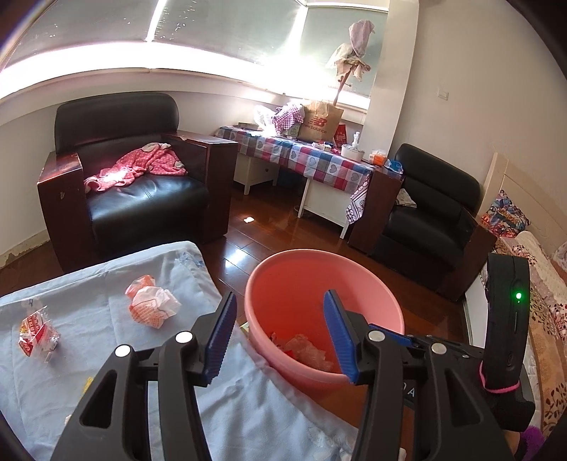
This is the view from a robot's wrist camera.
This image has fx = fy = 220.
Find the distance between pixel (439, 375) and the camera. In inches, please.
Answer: 1.9 in
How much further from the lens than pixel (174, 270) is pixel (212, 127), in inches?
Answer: 51.4 in
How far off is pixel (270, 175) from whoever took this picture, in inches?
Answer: 78.9 in
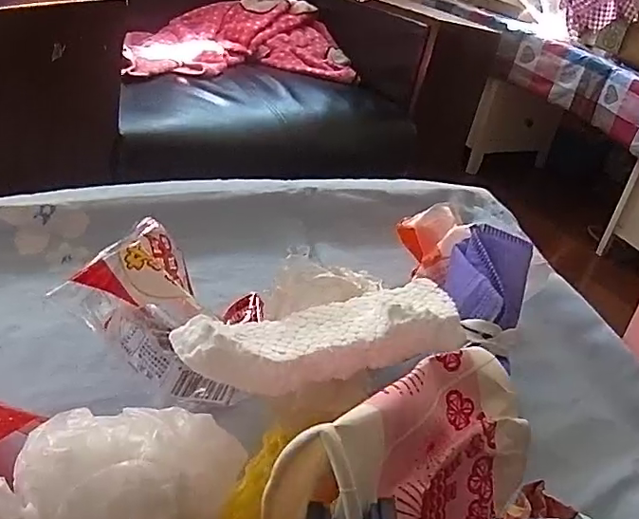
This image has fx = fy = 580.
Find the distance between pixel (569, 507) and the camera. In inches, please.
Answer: 8.0 in
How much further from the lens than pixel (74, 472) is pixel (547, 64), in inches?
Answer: 56.7 in
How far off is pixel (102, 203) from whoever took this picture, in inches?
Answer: 12.1 in
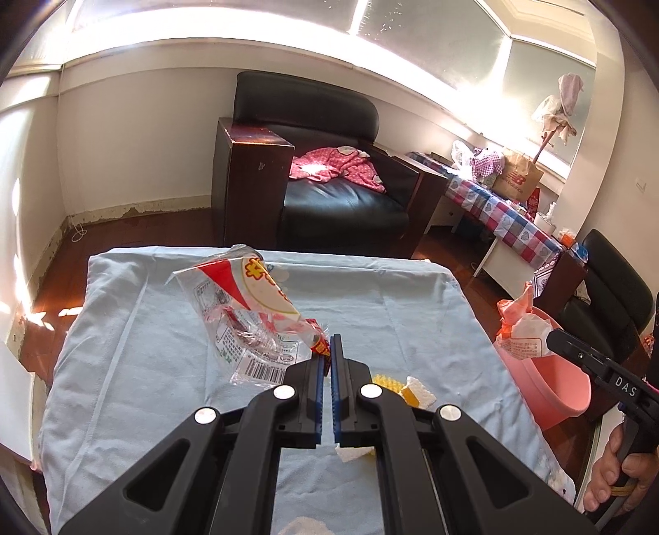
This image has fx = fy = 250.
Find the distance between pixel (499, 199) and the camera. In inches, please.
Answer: 51.4 in
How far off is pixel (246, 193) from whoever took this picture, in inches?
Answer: 27.0 in
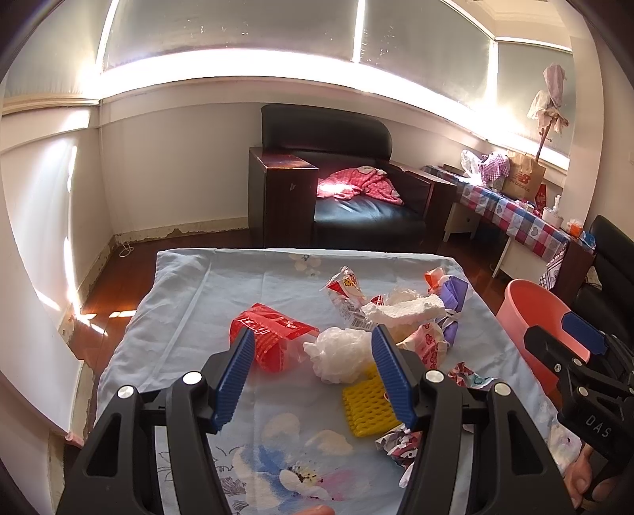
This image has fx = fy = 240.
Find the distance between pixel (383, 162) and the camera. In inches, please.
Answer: 51.1 in
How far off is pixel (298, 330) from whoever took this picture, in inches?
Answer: 9.4 in
